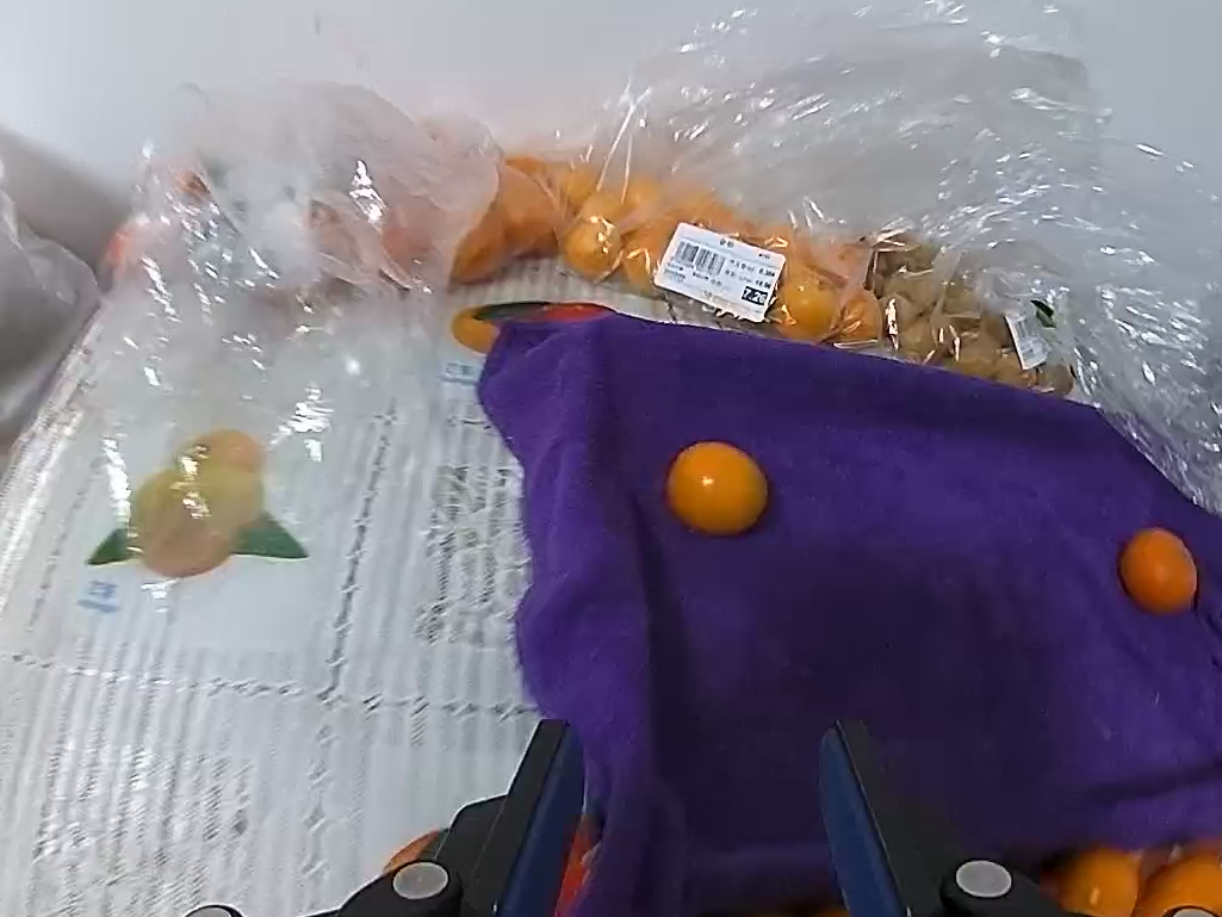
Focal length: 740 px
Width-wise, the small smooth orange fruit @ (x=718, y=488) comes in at 3.5 cm.
